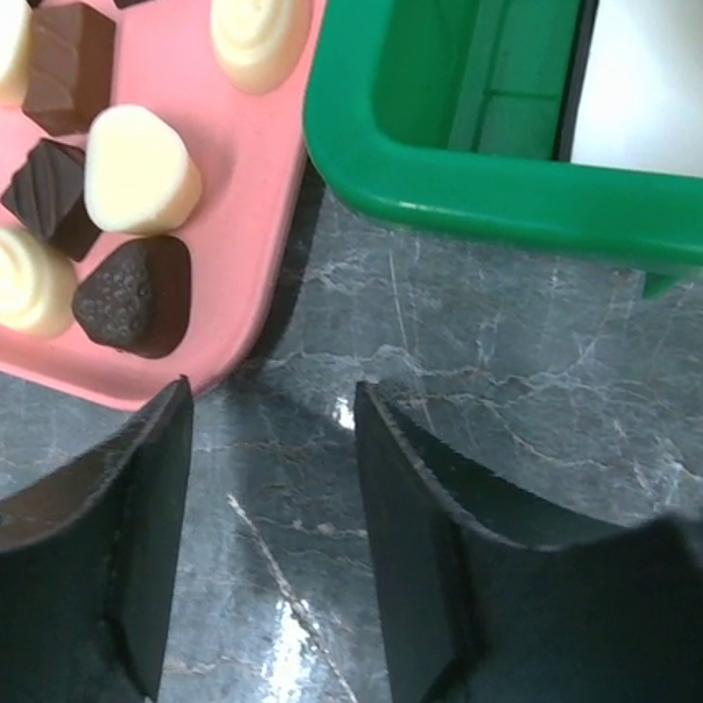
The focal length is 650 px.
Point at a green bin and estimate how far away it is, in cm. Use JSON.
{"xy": [458, 15], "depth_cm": 14.6}
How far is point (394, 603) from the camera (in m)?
0.104
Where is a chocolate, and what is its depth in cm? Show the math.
Location: (71, 56)
Edges: (63, 133), (77, 3)
Size in the image = sqrt((77 - 63)**2 + (133 - 3)**2) = 131 px
True size ~ 3.7 cm
Depth = focal length * true size / size in the image = 650 * 3.7 / 131 = 18.4 cm
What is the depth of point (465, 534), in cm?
6.6
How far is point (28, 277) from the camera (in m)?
0.177
